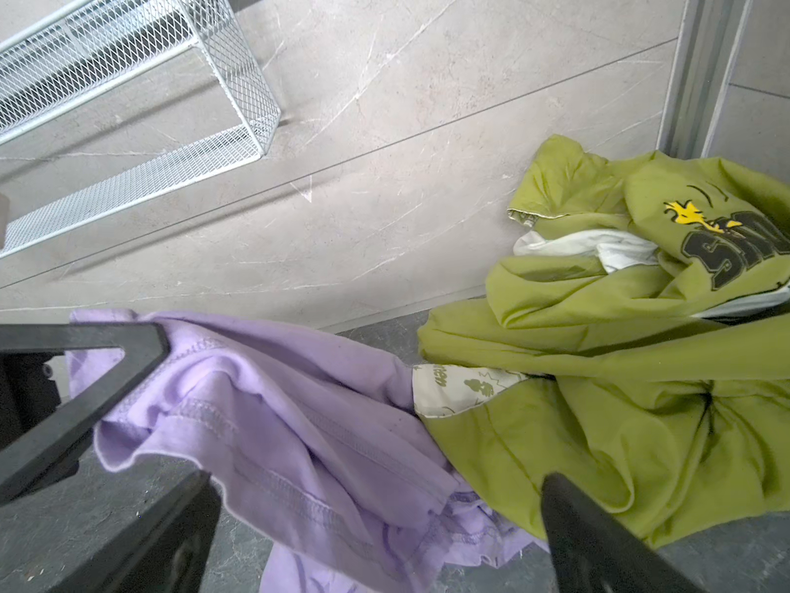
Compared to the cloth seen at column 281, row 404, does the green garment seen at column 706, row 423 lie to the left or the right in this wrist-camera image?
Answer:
Right.
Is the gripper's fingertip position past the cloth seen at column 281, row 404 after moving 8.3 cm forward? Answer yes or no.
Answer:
Yes.
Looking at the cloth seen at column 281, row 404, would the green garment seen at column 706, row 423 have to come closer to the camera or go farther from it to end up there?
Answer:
Closer.
